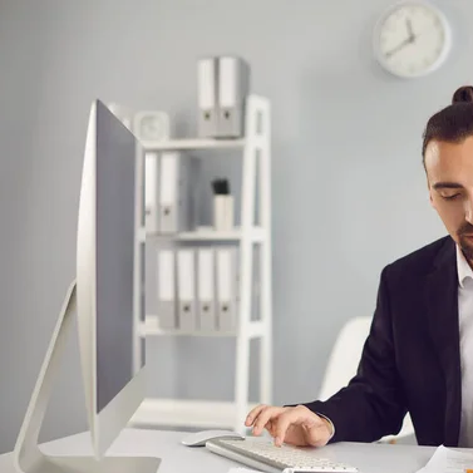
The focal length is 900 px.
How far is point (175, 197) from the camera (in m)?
3.342
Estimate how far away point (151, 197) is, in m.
3.354
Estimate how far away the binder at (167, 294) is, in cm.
331.1
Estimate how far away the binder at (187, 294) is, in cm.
328.9
